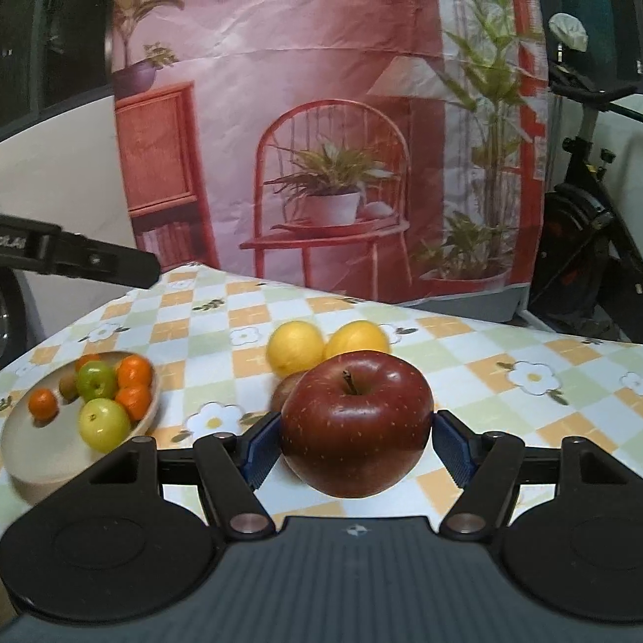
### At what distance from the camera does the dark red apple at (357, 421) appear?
4.5 in

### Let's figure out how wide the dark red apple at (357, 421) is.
2.0 in

